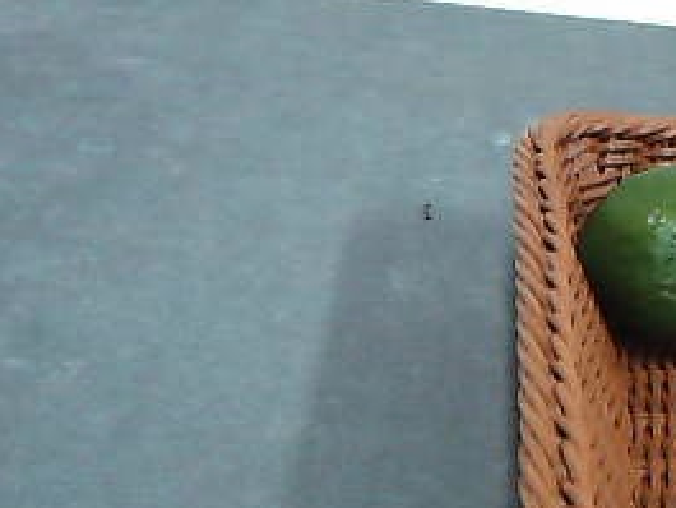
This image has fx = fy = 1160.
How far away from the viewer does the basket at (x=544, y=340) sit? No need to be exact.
Looks like 27 cm.
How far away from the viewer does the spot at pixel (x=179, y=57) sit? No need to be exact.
Looks like 62 cm.
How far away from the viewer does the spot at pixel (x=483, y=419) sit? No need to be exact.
Looks like 35 cm.
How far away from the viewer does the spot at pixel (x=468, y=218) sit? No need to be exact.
Looks like 47 cm.
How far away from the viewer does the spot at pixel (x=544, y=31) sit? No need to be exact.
Looks like 69 cm.
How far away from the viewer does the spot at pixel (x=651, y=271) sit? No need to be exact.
Looks like 33 cm.
